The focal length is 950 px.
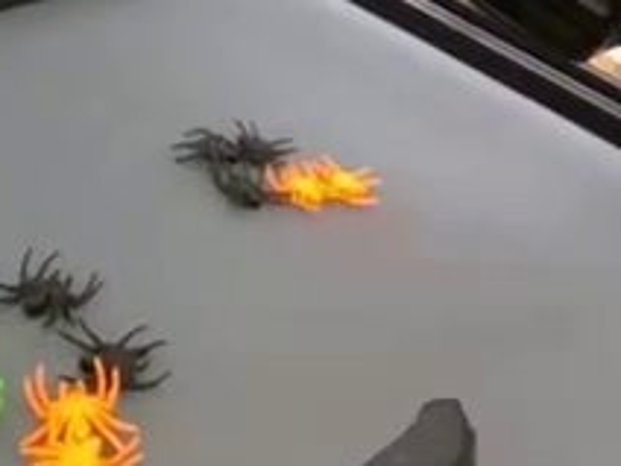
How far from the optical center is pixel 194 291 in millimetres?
345

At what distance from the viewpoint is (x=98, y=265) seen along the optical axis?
34.2cm

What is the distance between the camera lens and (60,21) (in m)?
0.473

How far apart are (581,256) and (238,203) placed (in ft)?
0.560

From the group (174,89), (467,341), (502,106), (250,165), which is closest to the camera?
(467,341)

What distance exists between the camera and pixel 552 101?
590mm

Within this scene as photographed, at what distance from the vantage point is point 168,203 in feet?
1.258

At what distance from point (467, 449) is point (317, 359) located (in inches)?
9.80

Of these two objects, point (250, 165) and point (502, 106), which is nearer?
point (250, 165)

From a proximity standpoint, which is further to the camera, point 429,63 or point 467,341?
point 429,63

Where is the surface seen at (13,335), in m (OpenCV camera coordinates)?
(-0.087, 0.031, 0.303)

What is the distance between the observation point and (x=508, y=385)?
35.4cm

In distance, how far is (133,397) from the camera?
11.70 inches

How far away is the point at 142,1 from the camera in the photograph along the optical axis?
1.700 feet

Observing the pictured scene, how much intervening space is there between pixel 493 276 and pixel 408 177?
0.241 ft

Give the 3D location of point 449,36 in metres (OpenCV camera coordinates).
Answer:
(0.090, -0.125, 0.607)

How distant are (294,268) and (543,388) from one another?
0.107 meters

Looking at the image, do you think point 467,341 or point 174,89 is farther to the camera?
point 174,89

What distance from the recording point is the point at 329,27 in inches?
22.58

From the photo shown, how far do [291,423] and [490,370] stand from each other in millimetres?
92

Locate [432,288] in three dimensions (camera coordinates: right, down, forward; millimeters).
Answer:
(51, 23, 392)

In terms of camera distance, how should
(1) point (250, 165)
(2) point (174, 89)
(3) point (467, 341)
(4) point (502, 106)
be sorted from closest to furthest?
(3) point (467, 341)
(1) point (250, 165)
(2) point (174, 89)
(4) point (502, 106)

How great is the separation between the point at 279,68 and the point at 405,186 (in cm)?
10.2
